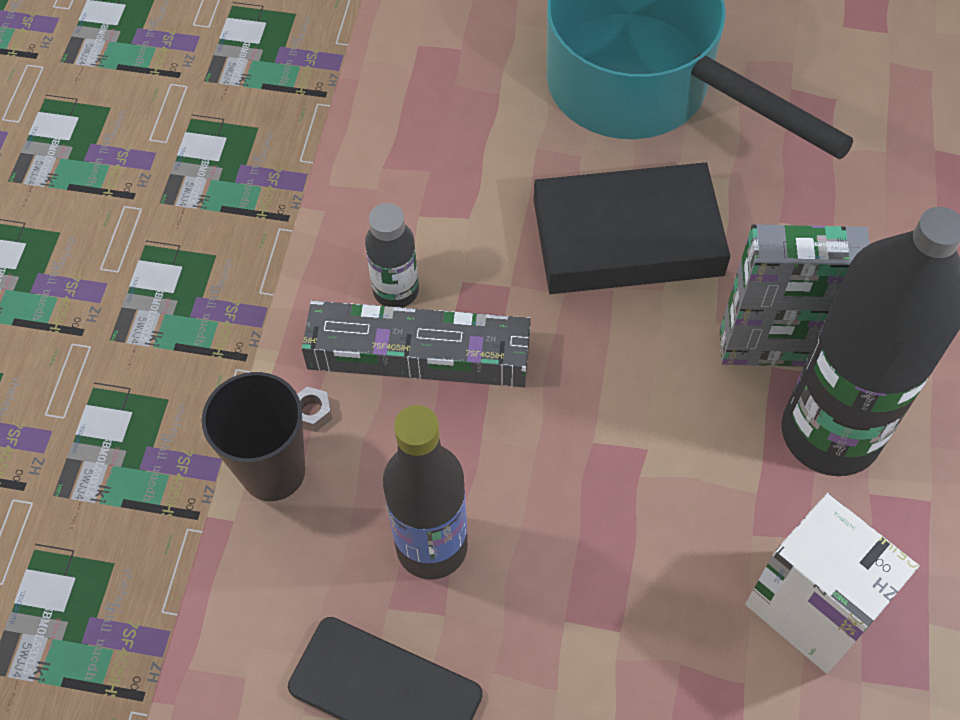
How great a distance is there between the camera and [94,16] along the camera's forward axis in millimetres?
2287

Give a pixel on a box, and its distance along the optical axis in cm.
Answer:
(829, 582), 90.7 cm

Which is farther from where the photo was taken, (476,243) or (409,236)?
(476,243)

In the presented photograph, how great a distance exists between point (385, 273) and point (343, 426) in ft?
0.456

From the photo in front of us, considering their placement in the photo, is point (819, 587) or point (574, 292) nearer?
point (819, 587)

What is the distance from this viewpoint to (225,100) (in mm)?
2191

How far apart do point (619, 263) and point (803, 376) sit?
0.677 feet

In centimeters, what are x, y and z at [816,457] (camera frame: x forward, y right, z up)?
(106.4, 28.2, -8.2)

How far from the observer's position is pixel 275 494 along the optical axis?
106.0 centimetres

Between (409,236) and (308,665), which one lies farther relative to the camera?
(409,236)

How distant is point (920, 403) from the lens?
1.114 m

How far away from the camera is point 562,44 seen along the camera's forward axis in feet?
3.908

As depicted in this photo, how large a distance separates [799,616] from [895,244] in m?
0.293

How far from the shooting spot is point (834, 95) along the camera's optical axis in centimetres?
128.0

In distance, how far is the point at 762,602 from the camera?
0.999m

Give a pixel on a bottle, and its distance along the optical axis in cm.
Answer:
[877, 346], 89.6 cm

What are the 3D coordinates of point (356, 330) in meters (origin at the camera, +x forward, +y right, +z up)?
(1.111, -0.108, 0.026)

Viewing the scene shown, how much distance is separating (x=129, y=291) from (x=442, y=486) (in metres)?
1.237

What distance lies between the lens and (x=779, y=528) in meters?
1.060
